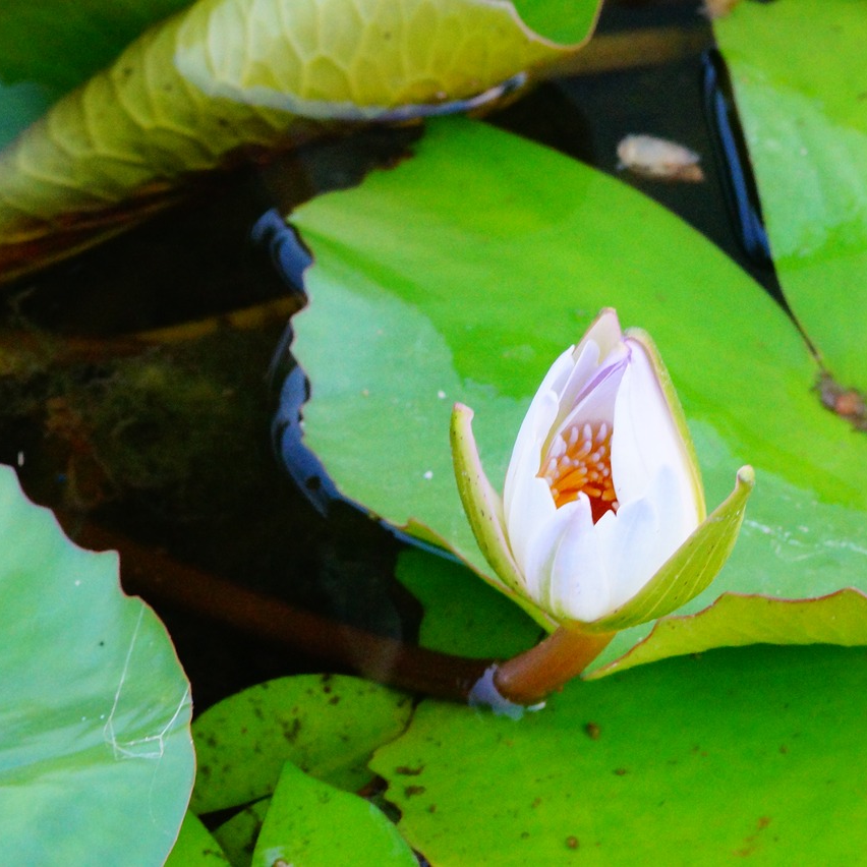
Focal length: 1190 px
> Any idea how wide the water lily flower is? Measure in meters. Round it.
~0.05m
